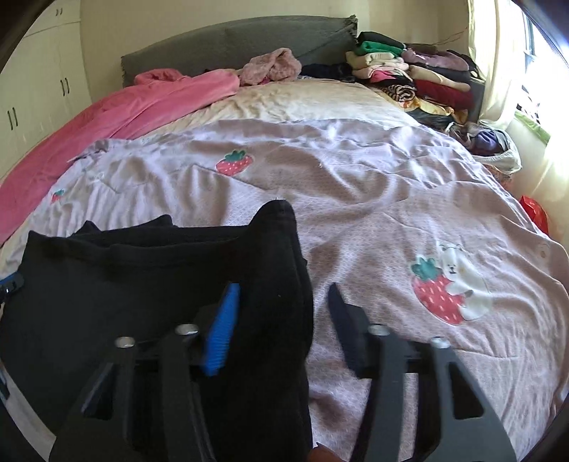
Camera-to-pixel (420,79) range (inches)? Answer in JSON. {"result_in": 37.2}
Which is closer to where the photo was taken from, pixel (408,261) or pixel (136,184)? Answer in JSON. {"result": "pixel (408,261)"}
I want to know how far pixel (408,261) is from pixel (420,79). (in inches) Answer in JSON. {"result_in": 59.5}
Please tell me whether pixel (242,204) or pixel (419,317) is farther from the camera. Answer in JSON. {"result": "pixel (242,204)"}
